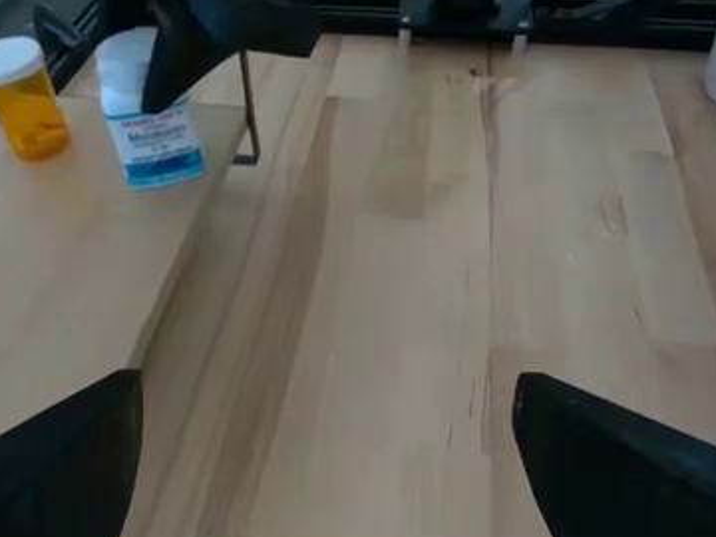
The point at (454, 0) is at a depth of 24.9 inches.
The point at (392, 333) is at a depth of 15.6 inches.
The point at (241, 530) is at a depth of 12.0 inches.
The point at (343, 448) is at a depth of 13.4 inches.
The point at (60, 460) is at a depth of 2.7 inches.
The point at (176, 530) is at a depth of 11.9 inches.
